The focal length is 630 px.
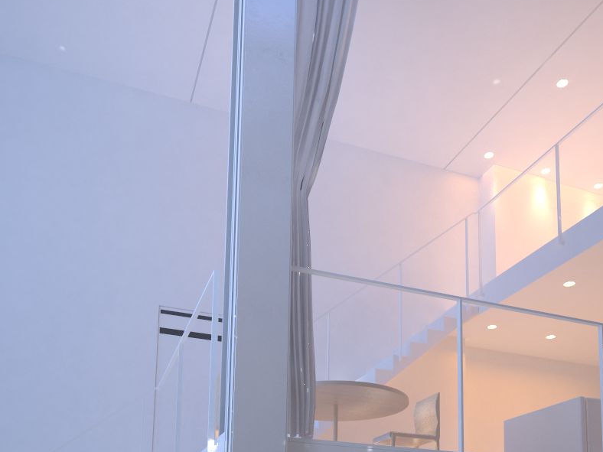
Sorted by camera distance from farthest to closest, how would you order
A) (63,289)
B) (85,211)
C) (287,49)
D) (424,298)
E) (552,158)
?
(552,158) > (424,298) > (85,211) > (63,289) > (287,49)

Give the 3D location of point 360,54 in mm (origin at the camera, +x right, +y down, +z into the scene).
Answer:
(316, -831, 3964)

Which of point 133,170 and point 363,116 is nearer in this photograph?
point 133,170

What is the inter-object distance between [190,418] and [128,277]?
33.4 inches

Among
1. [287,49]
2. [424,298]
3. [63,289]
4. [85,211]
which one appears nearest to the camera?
[287,49]

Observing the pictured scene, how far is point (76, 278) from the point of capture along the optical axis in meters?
3.56

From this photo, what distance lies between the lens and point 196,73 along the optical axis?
4.11 metres

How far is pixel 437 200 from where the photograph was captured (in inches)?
183

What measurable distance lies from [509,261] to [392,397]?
88.3 inches

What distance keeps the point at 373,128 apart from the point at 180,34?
1263mm

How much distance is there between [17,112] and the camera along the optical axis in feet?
12.8

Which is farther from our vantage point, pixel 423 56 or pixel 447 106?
pixel 447 106

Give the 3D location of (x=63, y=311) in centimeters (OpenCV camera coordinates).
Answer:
(-126, 43, 345)

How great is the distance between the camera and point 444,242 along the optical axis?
4.53 m

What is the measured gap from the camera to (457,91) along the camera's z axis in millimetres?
4173

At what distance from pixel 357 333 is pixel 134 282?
136cm

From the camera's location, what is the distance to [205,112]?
4.31 m

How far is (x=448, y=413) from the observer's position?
395 centimetres

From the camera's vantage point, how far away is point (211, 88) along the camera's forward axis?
13.8 ft

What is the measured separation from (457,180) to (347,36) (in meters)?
2.51

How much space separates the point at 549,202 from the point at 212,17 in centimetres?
251

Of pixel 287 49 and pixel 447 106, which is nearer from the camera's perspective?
pixel 287 49

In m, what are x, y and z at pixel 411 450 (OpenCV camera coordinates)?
(0.33, 0.62, 1.77)
